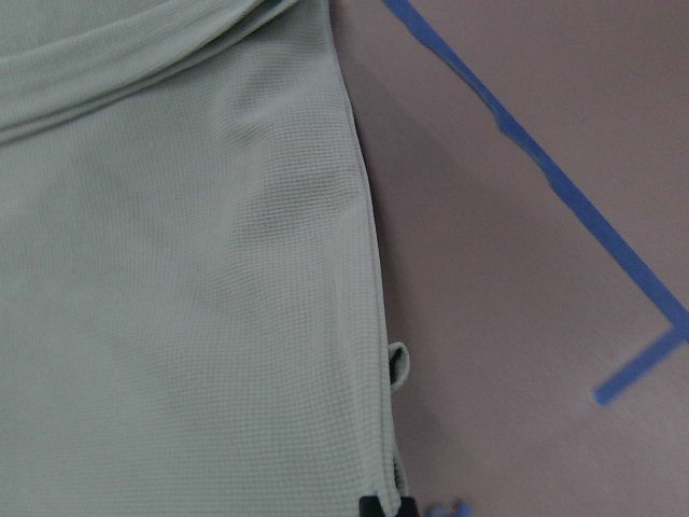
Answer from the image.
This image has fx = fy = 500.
Input: From the camera, how far is point [37, 246], in cm? No need to be exact. Write numbers in words.
Output: Twenty-seven centimetres
Input: Please give distance of point [37, 246] from point [404, 24]. (Unit: cm) No need to be exact. Write numbers in words.
Output: Twenty-three centimetres
Input: Point [446, 492] is further than point [306, 387] by how much, in cm? No need to be exact. Write numbers in words.
Output: Six centimetres
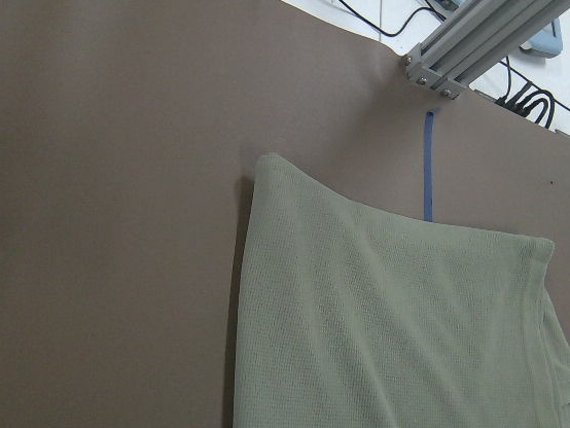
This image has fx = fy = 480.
Input: From the camera, how far is point [309, 134], in cm? No need to be exact. Write numbers in words.
Output: Forty-two centimetres
Input: Please give distance of point [78, 427] from point [41, 397]. (Unit: cm) No need to be exact. Write numbers in words.
Output: Three centimetres
Input: Point [18, 186] is further than point [4, 413] by how much, in cm? No need to be exact. Write numbers in words.
Output: Five centimetres
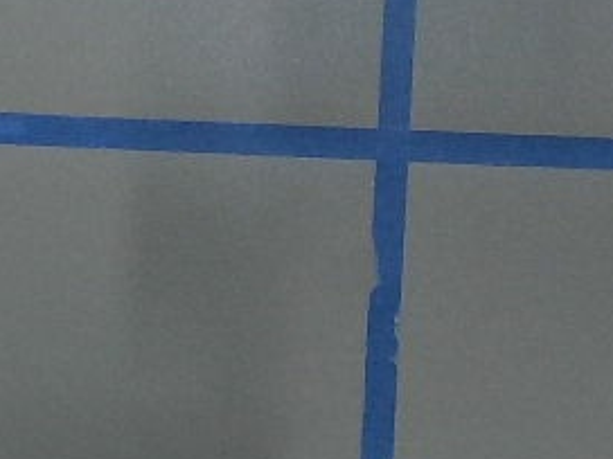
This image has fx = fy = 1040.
Input: From the camera, how far is point [262, 194], in cm? No need to be exact. Write numbers in words.
Output: Thirty-three centimetres
Input: Please give distance of point [571, 374] from point [262, 194]. (Unit: cm) No need to be exact. Write numbers in words.
Output: Eleven centimetres
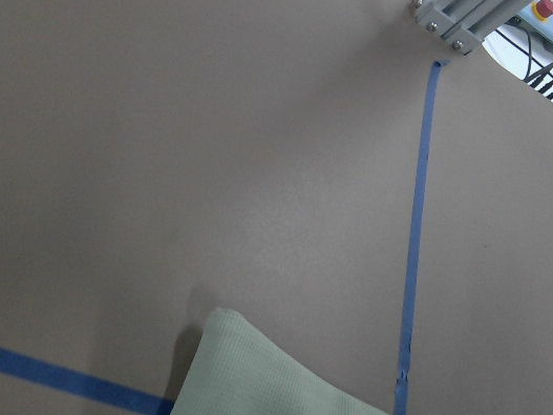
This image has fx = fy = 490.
Input: From the camera, how far is point [78, 243], in cm? No need to be exact. Write numbers in words.
Output: Twenty-six centimetres
Input: Please give distance of point [222, 389] from point [517, 208]. (Unit: cm) No need to be exact. Write numbers in words.
Output: Thirty-three centimetres
